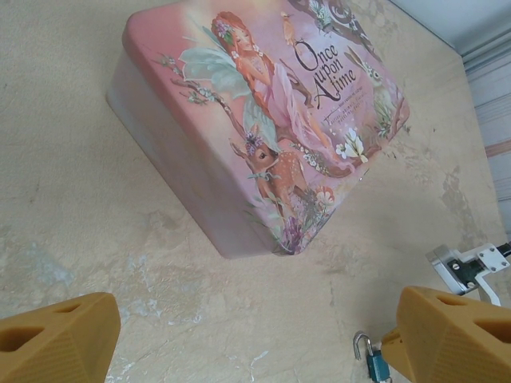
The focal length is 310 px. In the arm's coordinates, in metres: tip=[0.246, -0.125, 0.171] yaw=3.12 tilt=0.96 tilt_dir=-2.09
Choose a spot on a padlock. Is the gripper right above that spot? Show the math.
Padlock: pixel (375, 363)
Spot straight below the gripper: (127, 300)
Gap right in the picture ≈ 0.255 m
Gap up in the picture ≈ -0.061 m
Picture right, in the arm's axes = (cos(yaw), sin(yaw)) = (cos(3.12), sin(3.12)) = (-1.000, 0.022)
Picture up, in the arm's axes = (-sin(yaw), cos(yaw)) = (-0.022, -1.000)
Move = gap right × picture right + gap up × picture up = 0.255 × (-1.000, 0.022) + (-0.061) × (-0.022, -1.000) = (-0.254, 0.067) m
New position = tip + move = (0.246, -0.125) + (-0.254, 0.067) = (-0.008, -0.058) m
Distance to move = √((-0.254)² + 0.067²) = 0.263 m
Lined up (within 0.02 m)? 0.263 ≥ 0.02, so no
